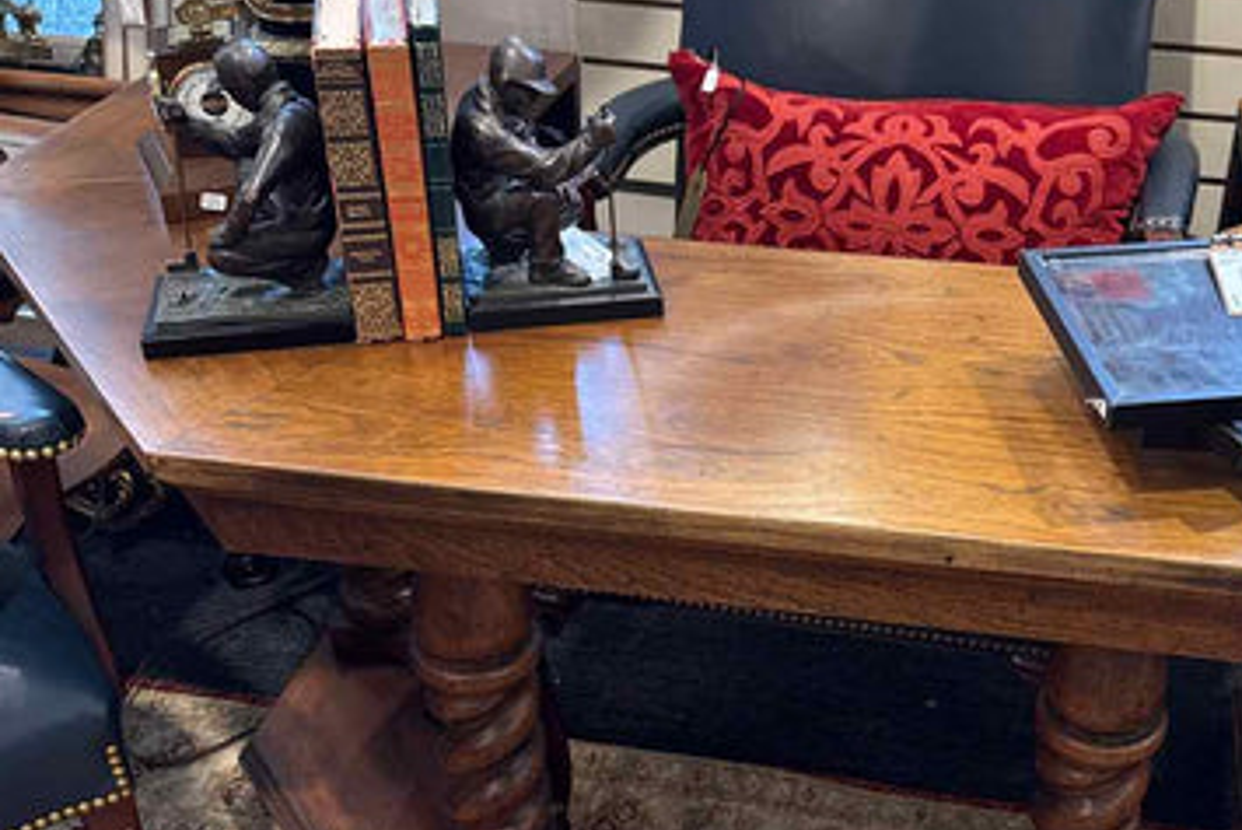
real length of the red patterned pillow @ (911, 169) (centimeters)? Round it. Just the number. 48
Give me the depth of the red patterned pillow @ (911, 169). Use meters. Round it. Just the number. 2.42
